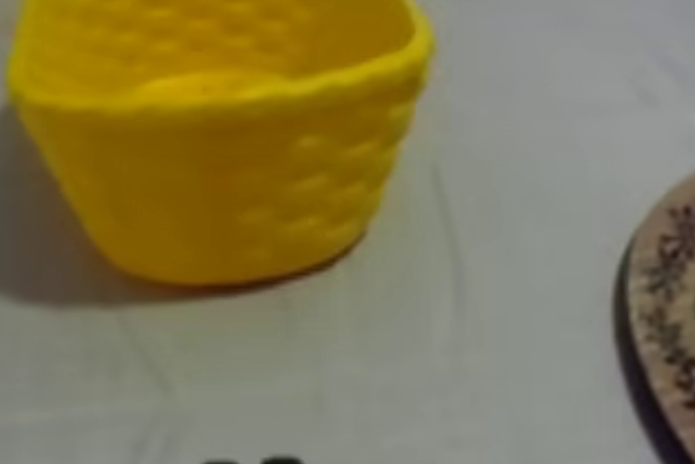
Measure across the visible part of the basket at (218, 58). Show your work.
Actual size ≈ 17.5 cm
Edge pixels: (14, 99), (414, 99)
Apparent size = 414 - 14 = 400 px
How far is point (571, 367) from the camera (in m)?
0.370
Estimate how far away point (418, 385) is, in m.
0.371
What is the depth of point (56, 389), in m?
0.387
